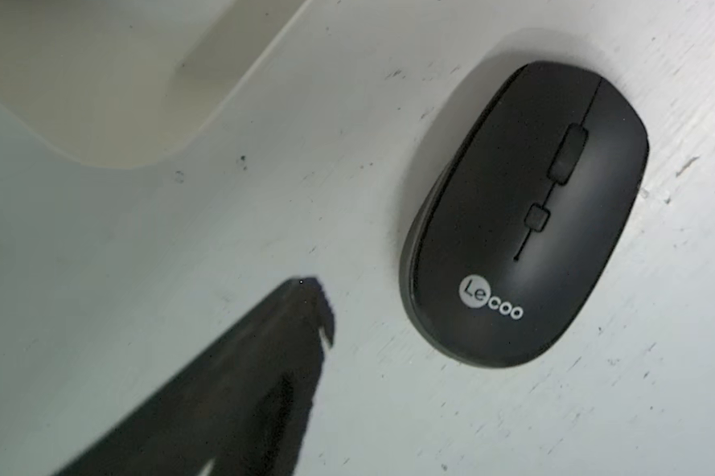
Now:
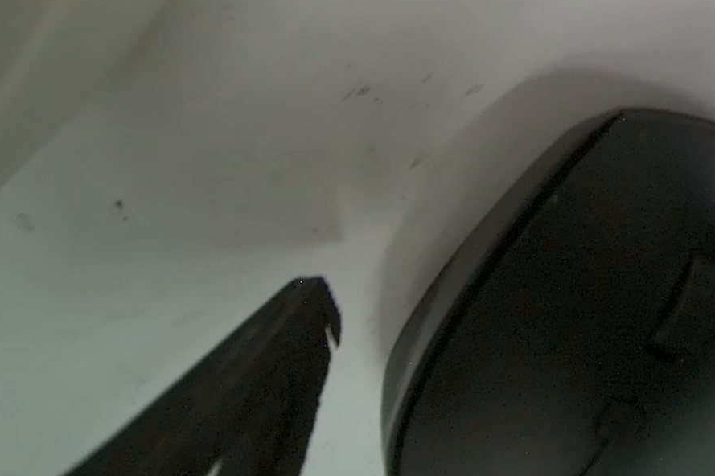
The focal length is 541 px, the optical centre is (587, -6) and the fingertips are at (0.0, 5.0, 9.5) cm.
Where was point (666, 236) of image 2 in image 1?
[555, 119]
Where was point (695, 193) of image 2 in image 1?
[567, 96]
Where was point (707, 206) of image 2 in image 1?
[575, 102]
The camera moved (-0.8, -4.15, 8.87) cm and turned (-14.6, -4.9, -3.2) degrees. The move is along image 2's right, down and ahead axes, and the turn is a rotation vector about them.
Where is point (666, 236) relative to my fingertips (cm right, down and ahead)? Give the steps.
In image 1: (555, 119)
Lens distortion: small
With the camera's turn undone = (555, 119) rotated by (14.6, 4.9, 3.2) degrees = (599, -22)
Disparity in y = -22 − 236 = -258 px
Pixels from centre = -22 − (-6) = -16 px
Depth = (focal length × move down − pixels from centre × move ahead) / disparity = (541 × (-4.15) − (-16) × 8.87) / (-258) = (-2245.15 − (-141.92)) / (-258) = -2103.23 / (-258) = 8.2 cm
Right of the camera ≈ 1.2 cm
Down from the camera ≈ 3.4 cm
Offset = (right, down, depth) − fingertips = (1.2, 3.4, 8.2) − (0.0, 5.0, 9.5) = (1.2, -1.6, -1.3) cm
Between the fingers? no
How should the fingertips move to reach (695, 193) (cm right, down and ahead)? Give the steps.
In image 1: (567, 96)
Lens distortion: small
With the camera's turn undone = (567, 96) rotated by (14.6, 4.9, 3.2) degrees = (612, -43)
Disparity in y = -43 − 193 = -236 px
Pixels from centre = -43 − (-6) = -37 px
Depth = (focal length × move down − pixels from centre × move ahead) / disparity = (541 × (-4.15) − (-37) × 8.87) / (-236) = (-2245.15 − (-328.19)) / (-236) = -1916.96 / (-236) = 8.1 cm
Right of the camera ≈ 1.6 cm
Down from the camera ≈ 2.8 cm
Offset = (right, down, depth) − fingertips = (1.6, 2.8, 8.1) − (0.0, 5.0, 9.5) = (1.6, -2.2, -1.4) cm
Between the fingers? no
